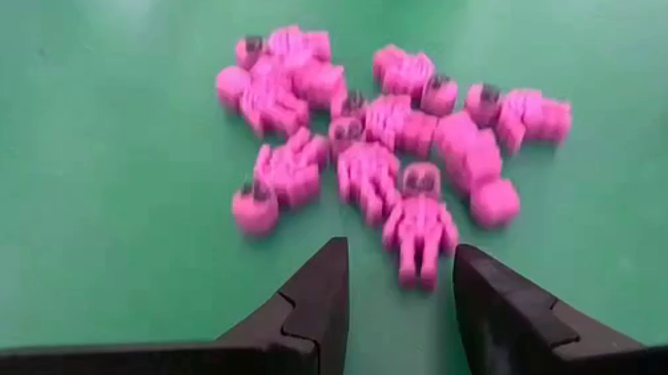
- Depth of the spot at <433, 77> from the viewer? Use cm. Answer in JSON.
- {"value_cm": 14.9}
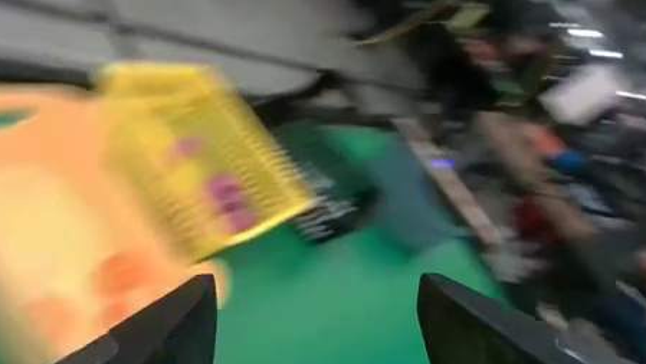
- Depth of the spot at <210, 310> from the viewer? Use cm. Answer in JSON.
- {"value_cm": 9.4}
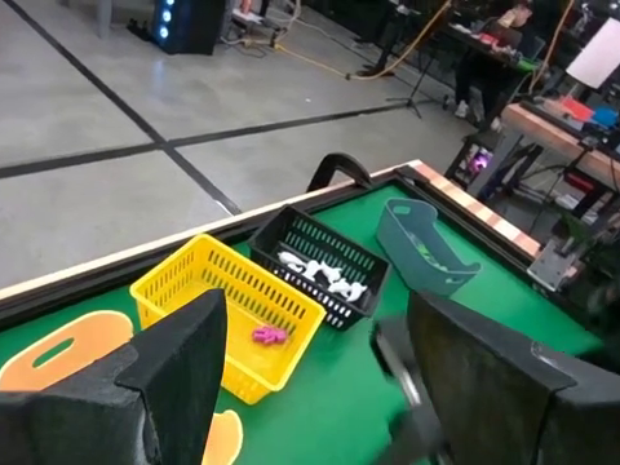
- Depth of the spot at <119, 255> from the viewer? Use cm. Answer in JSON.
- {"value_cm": 42.4}
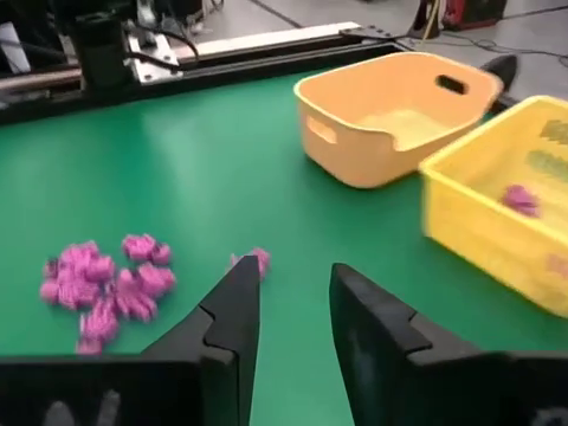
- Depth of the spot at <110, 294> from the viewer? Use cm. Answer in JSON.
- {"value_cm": 22.2}
